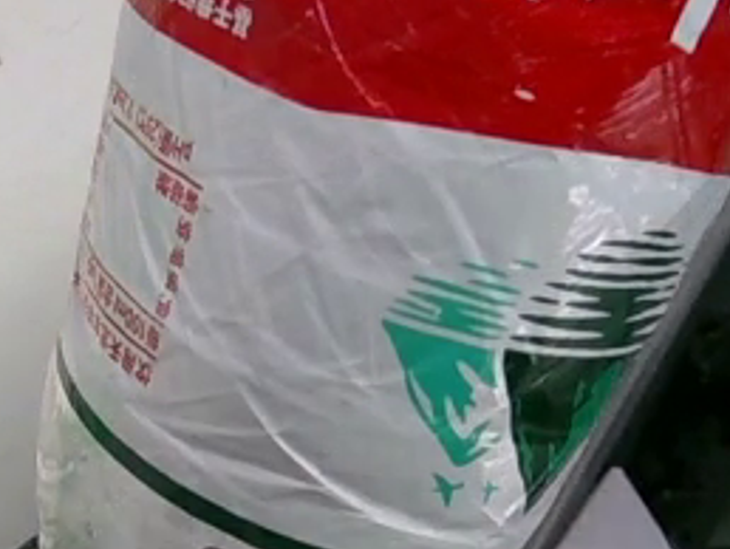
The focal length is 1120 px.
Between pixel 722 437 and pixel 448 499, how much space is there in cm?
49.5

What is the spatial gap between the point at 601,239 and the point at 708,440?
0.491 metres

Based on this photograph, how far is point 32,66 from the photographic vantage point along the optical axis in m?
0.379

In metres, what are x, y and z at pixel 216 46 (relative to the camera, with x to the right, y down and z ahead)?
(-0.012, -0.017, 0.089)

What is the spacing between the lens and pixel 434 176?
87 millimetres

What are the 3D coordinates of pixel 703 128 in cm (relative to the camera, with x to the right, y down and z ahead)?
(2.6, -1.1, 9.0)

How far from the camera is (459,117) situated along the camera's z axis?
0.085 meters

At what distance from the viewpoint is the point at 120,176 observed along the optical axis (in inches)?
3.84

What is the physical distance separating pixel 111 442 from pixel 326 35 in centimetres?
4.3

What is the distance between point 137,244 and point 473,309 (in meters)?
0.030

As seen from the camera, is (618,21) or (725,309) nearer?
(618,21)

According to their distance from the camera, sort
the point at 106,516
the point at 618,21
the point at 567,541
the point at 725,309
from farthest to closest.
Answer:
1. the point at 725,309
2. the point at 567,541
3. the point at 106,516
4. the point at 618,21

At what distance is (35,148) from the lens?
372mm

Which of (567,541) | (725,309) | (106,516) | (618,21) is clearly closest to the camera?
(618,21)

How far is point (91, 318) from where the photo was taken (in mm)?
102

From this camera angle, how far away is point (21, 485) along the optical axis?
1.106 ft

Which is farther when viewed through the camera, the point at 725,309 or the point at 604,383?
the point at 725,309

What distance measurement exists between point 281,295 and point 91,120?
31.4cm

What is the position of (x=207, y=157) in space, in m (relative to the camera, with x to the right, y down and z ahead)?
(-0.013, -0.009, 0.091)

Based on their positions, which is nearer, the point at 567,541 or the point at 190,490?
the point at 190,490

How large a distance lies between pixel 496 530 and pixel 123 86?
0.051m

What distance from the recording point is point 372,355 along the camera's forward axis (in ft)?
0.303

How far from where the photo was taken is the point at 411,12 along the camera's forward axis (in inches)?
3.28
